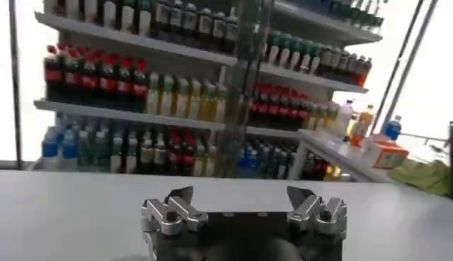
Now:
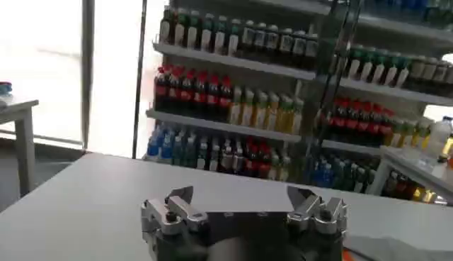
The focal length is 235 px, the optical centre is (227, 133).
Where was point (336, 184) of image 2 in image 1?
[262, 169]
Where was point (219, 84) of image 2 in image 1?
[131, 69]
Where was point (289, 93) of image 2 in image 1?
[211, 79]
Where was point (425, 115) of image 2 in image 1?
[332, 99]
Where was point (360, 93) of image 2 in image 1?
[279, 80]
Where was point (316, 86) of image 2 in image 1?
[238, 72]
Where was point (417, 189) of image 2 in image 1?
[329, 167]
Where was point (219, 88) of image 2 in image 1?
[131, 73]
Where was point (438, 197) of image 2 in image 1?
[344, 172]
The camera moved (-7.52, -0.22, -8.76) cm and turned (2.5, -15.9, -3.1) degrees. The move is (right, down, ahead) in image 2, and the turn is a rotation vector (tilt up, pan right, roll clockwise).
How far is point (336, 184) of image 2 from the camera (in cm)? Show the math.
Same point in image 1: (262, 169)
Lens distortion: small
Without the rotation = (262, 169) rotated by (-2.5, 15.9, 3.1) degrees = (331, 187)
Disparity in x = 331 - 336 = -5 px, too small to triangulate
Depth: about 144.4 cm
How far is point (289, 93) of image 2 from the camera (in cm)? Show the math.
Same point in image 1: (211, 79)
Lens distortion: small
Without the rotation = (211, 79) rotated by (-2.5, 15.9, 3.1) degrees = (280, 90)
Disparity in x = 280 - 289 = -9 px, too small to triangulate
Depth: about 166.7 cm
